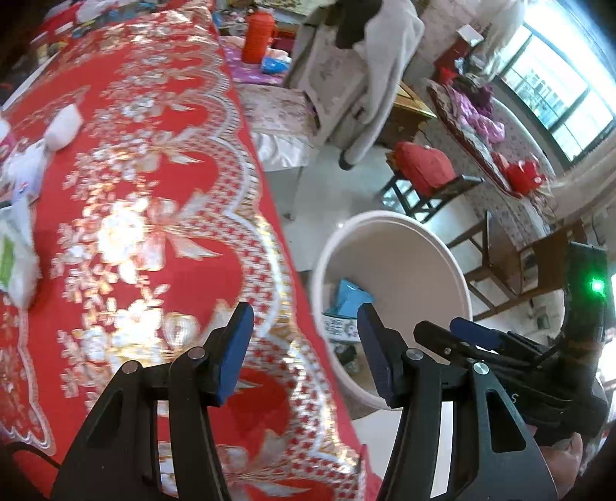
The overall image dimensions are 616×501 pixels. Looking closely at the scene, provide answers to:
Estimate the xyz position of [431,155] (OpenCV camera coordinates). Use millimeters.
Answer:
(698, -533, 1099)

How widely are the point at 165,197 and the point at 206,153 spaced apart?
66 mm

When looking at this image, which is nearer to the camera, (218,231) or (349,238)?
(218,231)

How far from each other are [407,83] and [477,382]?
335.0cm

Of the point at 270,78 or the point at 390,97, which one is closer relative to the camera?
the point at 390,97

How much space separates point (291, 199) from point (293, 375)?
3.436 ft

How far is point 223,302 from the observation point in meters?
0.163

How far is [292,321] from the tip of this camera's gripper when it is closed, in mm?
47

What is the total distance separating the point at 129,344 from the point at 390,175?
1.649 metres

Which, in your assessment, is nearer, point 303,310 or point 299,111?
point 303,310

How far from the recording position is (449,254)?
0.324 m

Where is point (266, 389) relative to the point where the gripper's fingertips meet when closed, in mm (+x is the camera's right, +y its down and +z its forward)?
(-27, 61, 15)

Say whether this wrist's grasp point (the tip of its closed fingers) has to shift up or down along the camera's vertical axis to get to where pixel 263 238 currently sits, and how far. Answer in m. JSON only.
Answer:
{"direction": "up", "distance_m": 0.046}

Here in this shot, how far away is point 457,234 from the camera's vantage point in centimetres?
148.6

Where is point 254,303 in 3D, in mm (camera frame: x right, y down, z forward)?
(-37, 38, 170)

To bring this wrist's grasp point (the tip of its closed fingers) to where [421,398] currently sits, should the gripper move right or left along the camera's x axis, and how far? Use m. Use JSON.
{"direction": "right", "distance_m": 0.035}

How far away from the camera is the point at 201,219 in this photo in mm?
184

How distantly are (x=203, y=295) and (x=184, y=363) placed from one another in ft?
0.318

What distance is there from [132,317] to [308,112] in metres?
0.852

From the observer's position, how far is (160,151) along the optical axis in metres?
0.199

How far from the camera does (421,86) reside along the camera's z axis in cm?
180.7

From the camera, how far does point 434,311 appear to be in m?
0.356

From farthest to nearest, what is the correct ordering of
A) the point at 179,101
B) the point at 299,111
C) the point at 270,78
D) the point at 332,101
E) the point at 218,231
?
the point at 270,78
the point at 299,111
the point at 332,101
the point at 179,101
the point at 218,231

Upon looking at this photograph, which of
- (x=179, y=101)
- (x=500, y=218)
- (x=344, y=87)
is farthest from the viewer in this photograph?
(x=500, y=218)

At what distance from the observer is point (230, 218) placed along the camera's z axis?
192mm

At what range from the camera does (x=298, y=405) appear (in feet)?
0.477

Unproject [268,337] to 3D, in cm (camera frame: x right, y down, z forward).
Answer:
(-2.6, 6.1, 16.2)
